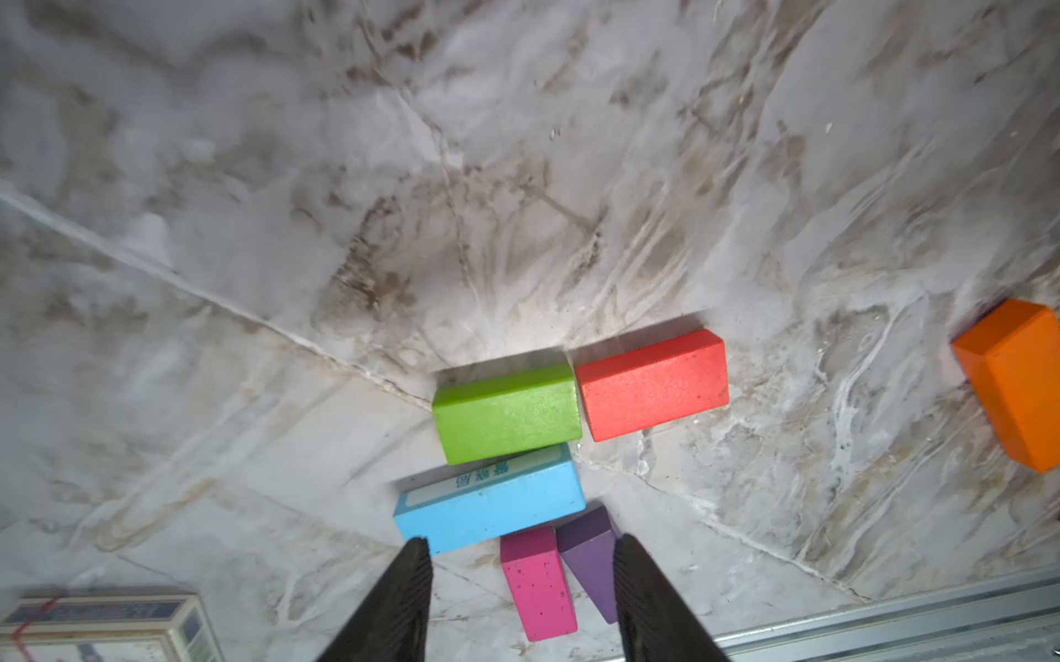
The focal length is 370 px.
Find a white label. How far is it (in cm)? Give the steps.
Location: (476, 479)
Edges: (404, 503), (561, 451)
Span in pixels = √((561 − 404)² + (503 − 451)²) = 165 px
True span ≈ 7.6 cm
Distance from the camera = focal length × true span / span in pixels = 370 × 7.6 / 165 = 17.0 cm
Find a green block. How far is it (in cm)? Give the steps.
Location: (509, 415)
Edges: (438, 429), (576, 400)
Span in pixels = √((576 − 438)² + (429 − 400)²) = 141 px
True span ≈ 5.9 cm
Distance from the camera = focal length × true span / span in pixels = 370 × 5.9 / 141 = 15.5 cm
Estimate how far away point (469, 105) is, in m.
0.129
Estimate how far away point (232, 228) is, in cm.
13.7
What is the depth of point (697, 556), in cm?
21.1
